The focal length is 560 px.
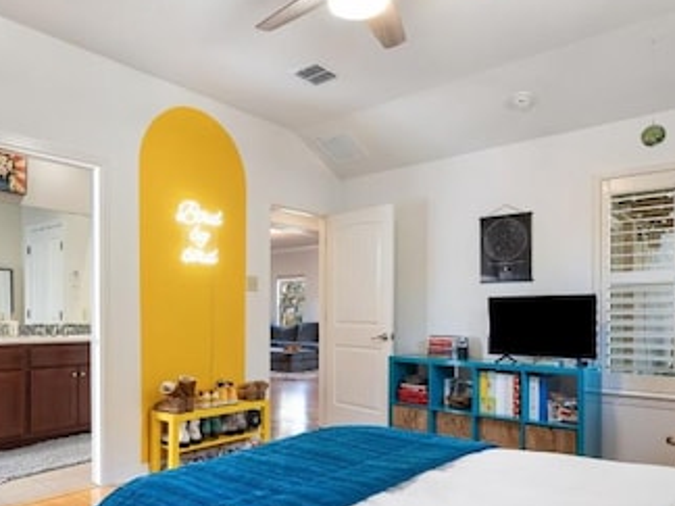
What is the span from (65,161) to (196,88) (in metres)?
1.15

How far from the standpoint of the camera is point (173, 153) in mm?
4015

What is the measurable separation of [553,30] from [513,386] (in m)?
2.29

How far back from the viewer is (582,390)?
12.4 feet

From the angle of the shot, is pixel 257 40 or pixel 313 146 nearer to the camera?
pixel 257 40

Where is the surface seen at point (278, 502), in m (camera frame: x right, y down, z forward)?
(-0.16, 0.67, 1.41)

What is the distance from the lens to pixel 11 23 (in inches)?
125

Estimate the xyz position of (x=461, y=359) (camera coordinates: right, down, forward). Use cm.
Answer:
(95, 86, 443)

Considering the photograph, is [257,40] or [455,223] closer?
[257,40]

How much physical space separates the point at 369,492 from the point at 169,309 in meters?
2.66

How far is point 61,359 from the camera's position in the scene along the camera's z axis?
4.52 metres

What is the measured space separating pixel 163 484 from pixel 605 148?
3.85 meters

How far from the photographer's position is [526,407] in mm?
3980

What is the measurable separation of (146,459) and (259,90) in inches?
108

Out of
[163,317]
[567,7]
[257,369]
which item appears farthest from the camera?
[257,369]

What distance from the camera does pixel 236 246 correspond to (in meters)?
4.41

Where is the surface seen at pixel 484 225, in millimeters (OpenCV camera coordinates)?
(1151, -186, 4695)

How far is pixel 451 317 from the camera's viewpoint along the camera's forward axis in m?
4.78

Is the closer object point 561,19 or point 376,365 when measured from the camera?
point 561,19

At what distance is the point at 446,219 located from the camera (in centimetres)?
491

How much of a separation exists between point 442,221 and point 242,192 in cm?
171

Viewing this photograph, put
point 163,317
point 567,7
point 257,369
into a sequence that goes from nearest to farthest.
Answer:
1. point 567,7
2. point 163,317
3. point 257,369

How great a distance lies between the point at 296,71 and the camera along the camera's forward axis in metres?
3.89
